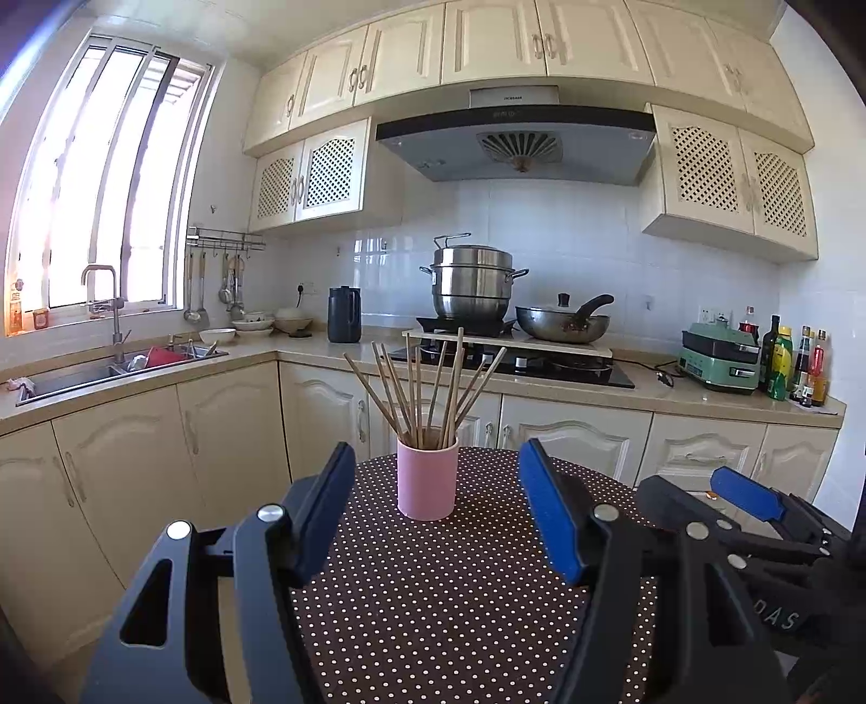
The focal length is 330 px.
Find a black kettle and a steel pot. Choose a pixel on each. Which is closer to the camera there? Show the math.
Black kettle: at (344, 323), depth: about 131.6 cm
Steel pot: at (471, 282), depth: about 103.6 cm
Comparison: 103.6 < 131.6
Answer: steel pot
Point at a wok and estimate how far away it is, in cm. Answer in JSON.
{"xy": [563, 323], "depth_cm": 90.9}
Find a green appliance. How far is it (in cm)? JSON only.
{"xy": [717, 363], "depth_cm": 73.8}
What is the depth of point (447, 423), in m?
0.449
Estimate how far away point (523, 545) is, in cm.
36.8
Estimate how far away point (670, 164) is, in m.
0.747
